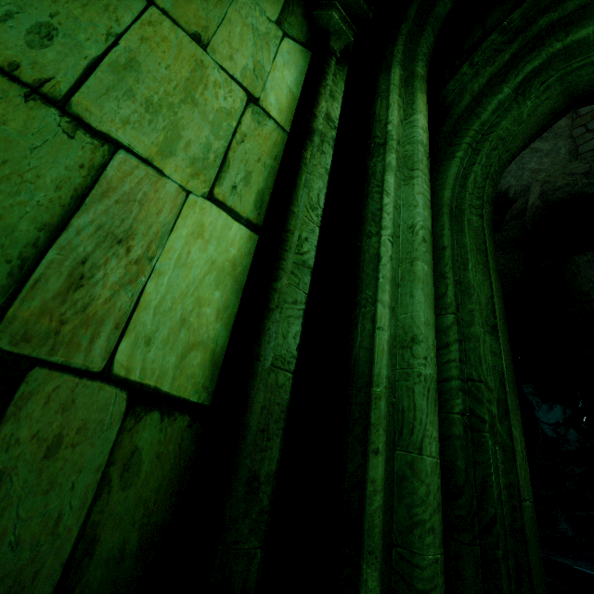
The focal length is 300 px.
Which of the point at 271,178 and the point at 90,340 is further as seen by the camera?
the point at 271,178

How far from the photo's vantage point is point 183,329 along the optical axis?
3.25 ft

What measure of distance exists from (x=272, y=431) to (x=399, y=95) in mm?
2256

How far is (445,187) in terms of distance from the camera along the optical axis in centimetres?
214

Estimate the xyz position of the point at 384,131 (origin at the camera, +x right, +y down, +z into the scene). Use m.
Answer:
(0.55, -1.04, 1.87)

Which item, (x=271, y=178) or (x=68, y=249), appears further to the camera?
(x=271, y=178)

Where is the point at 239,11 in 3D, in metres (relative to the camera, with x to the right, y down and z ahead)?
(-0.30, -1.52, 1.59)

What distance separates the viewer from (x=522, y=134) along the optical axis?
2.12m

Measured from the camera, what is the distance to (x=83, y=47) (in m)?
0.99

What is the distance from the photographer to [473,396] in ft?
5.05

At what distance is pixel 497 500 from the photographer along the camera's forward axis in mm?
1314

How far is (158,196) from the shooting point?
1042mm

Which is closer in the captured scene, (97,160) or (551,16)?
(97,160)

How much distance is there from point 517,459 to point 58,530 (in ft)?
5.64

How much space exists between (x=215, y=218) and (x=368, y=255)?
727 mm

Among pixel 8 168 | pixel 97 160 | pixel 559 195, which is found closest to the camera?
pixel 8 168

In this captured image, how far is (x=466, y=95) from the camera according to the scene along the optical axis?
85.2 inches

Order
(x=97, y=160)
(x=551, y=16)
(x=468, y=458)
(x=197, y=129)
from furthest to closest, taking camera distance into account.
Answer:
(x=551, y=16) > (x=468, y=458) > (x=197, y=129) > (x=97, y=160)

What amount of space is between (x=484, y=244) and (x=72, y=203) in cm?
215

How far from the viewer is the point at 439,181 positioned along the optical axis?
2.21m

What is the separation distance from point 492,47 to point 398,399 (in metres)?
2.61

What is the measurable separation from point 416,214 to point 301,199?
23.4 inches

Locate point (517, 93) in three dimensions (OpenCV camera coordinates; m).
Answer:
(1.57, -1.45, 2.12)
